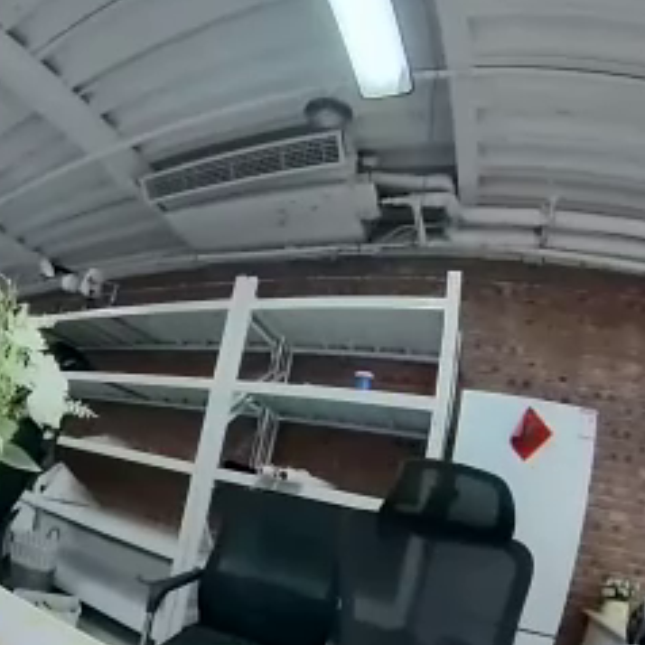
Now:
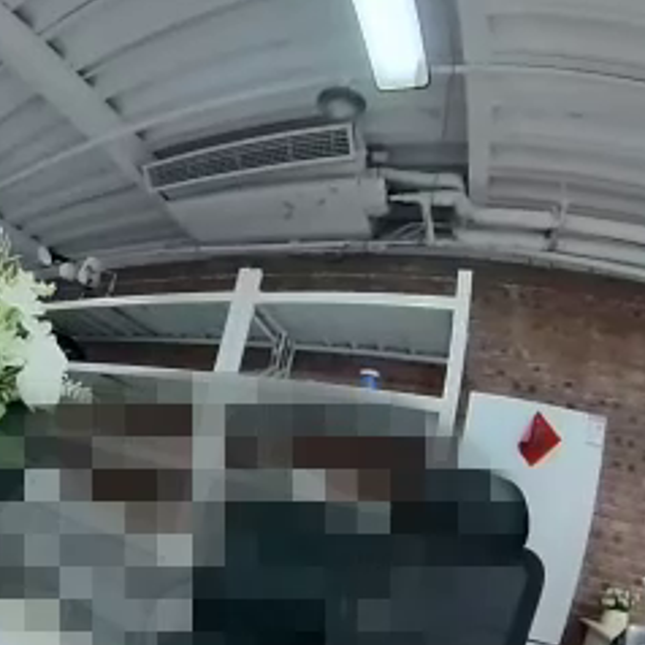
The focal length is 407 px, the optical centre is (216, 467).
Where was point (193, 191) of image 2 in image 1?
[190, 201]
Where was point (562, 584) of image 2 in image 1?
[555, 576]
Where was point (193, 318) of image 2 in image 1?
[193, 325]
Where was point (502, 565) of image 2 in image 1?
[492, 556]
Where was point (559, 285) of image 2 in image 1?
[551, 281]
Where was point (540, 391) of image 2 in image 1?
[535, 386]
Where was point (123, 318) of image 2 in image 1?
[125, 327]
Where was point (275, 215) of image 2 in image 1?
[270, 222]
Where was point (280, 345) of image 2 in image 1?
[278, 349]
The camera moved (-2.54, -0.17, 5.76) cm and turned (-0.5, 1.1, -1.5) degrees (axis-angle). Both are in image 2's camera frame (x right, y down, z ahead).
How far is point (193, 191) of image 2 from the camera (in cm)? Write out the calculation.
Match in image 1: (190, 201)
Lens distortion: too large to triangulate
Depth by eye: about 216.9 cm
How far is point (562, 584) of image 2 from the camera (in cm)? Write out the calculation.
Match in image 1: (555, 576)
Lens distortion: too large to triangulate
Depth by eye: about 112.6 cm
